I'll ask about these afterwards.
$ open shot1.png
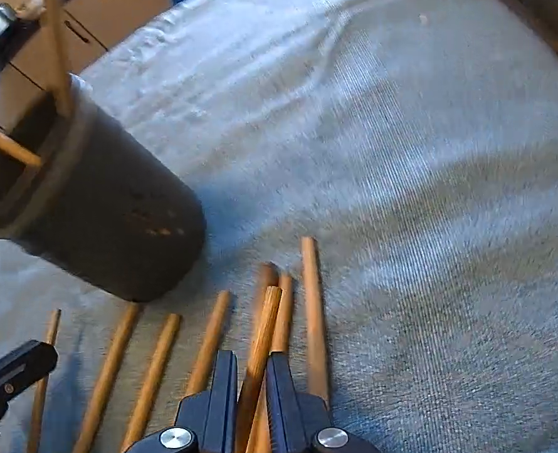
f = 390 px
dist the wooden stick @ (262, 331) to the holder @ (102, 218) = 8.0 centimeters.
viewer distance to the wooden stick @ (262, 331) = 14.8 centimeters.
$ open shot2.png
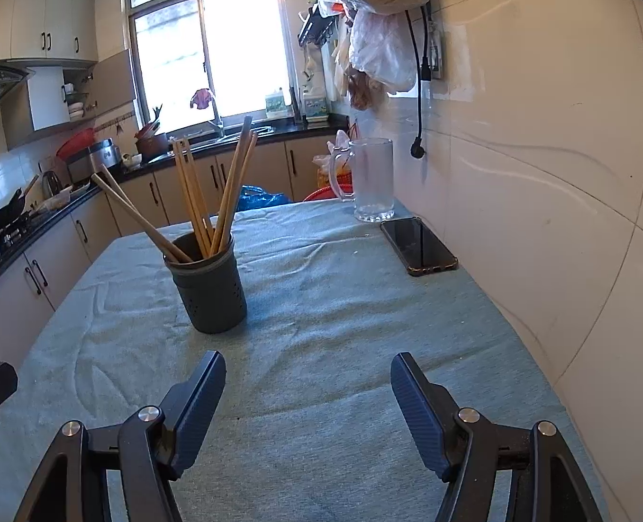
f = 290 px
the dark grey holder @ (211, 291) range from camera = 28.9 centimeters.
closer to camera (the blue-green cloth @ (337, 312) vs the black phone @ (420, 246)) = The blue-green cloth.
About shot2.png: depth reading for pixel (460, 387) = 22.8 centimeters.
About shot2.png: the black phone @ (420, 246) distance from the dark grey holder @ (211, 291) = 30.7 centimeters.
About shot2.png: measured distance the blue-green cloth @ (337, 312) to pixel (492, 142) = 40.6 centimeters.
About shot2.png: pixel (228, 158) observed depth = 139.3 centimeters.
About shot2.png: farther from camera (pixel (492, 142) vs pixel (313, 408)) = Pixel (492, 142).
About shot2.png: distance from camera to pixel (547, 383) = 20.6 centimeters.
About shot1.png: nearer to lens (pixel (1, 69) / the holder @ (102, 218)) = The holder @ (102, 218).
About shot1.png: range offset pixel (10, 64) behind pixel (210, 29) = 86.1 centimeters.
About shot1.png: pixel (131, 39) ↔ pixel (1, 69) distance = 121.5 centimeters.
